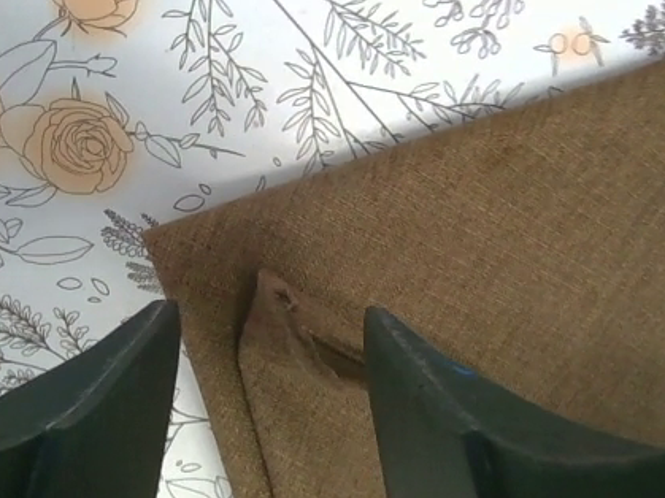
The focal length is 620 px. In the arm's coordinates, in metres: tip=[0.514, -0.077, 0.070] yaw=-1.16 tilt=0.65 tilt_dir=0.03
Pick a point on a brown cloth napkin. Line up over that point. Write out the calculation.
Brown cloth napkin: at (589, 245)
Spot straight below the gripper: (241, 277)
Gap right in the image: about 0.123 m
Gap up in the image: about -0.001 m
Image right, in the arm's axes = (cos(yaw), sin(yaw)) = (cos(-1.16), sin(-1.16)) = (0.399, -0.917)
Image up, in the arm's axes = (-sin(yaw), cos(yaw)) = (0.917, 0.399)
Move = gap right * image right + gap up * image up = 0.123 * (0.399, -0.917) + (-0.001) * (0.917, 0.399) = (0.048, -0.113) m
Goal = tip + move = (0.514, -0.077) + (0.048, -0.113) = (0.562, -0.190) m
Distance to move = sqrt(0.048^2 + (-0.113)^2) = 0.123 m
Already lined up (within 0.02 m)? 0.123 >= 0.02, so no
